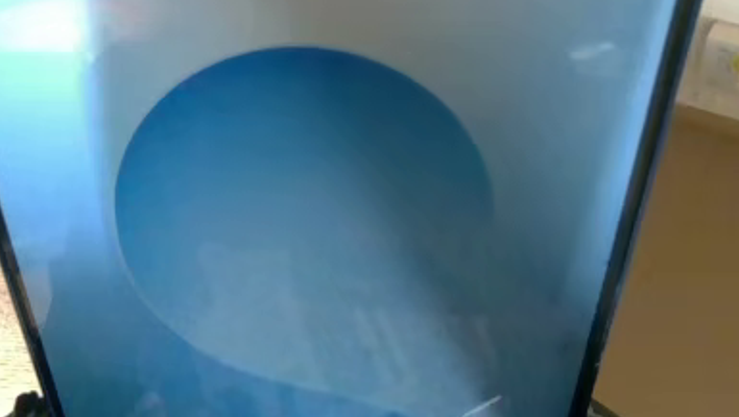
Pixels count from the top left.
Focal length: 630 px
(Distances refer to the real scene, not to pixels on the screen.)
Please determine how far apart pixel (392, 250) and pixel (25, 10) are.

5.1 centimetres

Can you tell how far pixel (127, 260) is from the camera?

7.6 centimetres

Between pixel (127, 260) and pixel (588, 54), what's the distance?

5.9 centimetres

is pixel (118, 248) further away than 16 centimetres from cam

no

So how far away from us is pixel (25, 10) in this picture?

6.5 centimetres

